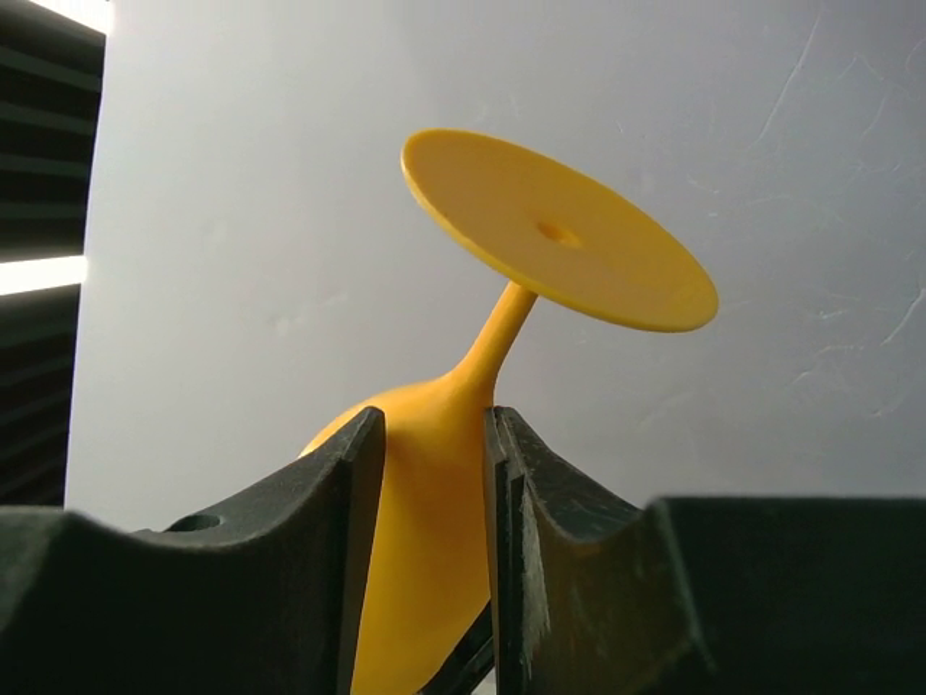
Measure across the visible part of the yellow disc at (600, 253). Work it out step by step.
Actual span ≈ 8.2 cm
Edge pixels: (403, 155), (715, 311)
Apparent span = √((715 - 403)² + (311 - 155)²) = 349 px
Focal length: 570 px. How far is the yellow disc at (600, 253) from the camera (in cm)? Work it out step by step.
Depth = focal length · actual span / apparent span = 570 · 8.2 / 349 = 13.4 cm
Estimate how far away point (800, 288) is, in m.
0.52
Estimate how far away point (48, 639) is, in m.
0.03
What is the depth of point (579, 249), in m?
0.14
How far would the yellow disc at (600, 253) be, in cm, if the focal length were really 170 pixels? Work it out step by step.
Depth = focal length · actual span / apparent span = 170 · 8.2 / 349 = 4.0 cm
